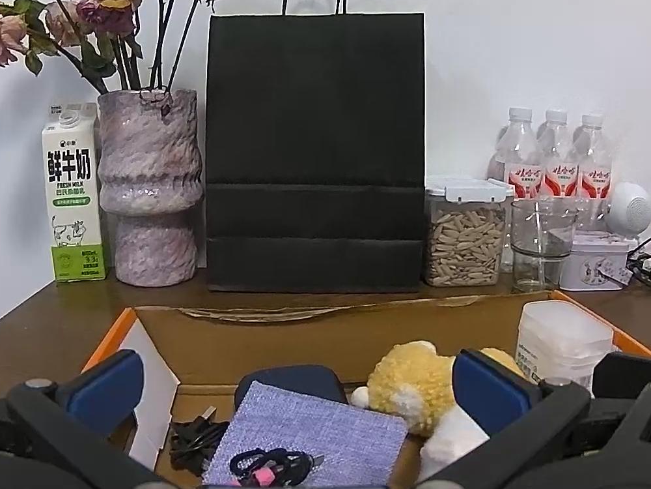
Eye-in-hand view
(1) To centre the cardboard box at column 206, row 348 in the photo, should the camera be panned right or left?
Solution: Left.
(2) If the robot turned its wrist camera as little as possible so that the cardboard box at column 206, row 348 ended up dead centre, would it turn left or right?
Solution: Left.
